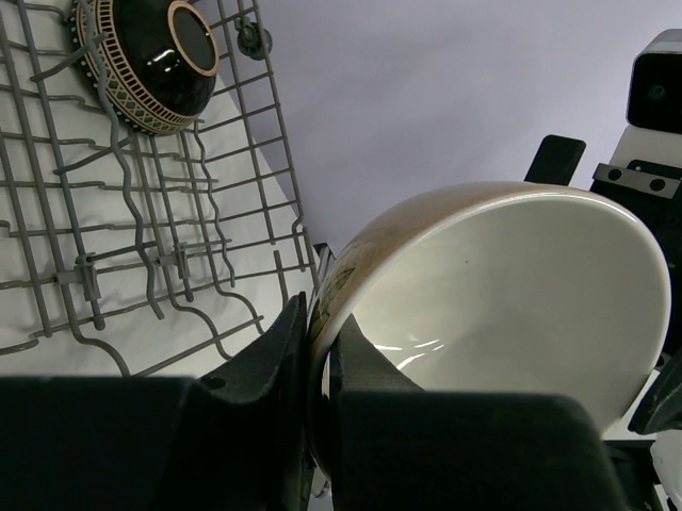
Operator: Estimate the distance from the camera to the point at (64, 143).
A: 3.5 inches B: 6.1 inches C: 18.4 inches D: 10.6 inches
Robot: D
Operator: Has the point at (265, 22) got more than 30 inches of space between it and the camera?
A: Yes B: No
Robot: B
Operator: What's the front-to-back distance from the point at (631, 301) to the point at (101, 234), relative to the camera?
A: 5.9 inches B: 12.8 inches
Robot: A
Operator: What's the range from the camera to the point at (242, 175)?
A: 76.5 inches B: 8.8 inches C: 37.3 inches D: 18.2 inches
Robot: D
Operator: What's the depth to the point at (464, 361)?
A: 2.1 inches B: 1.2 inches C: 3.8 inches D: 6.9 inches
Robot: D
Operator: What is the depth value of the point at (586, 260)?
A: 7.7 inches B: 2.7 inches C: 5.4 inches D: 3.8 inches
Robot: C
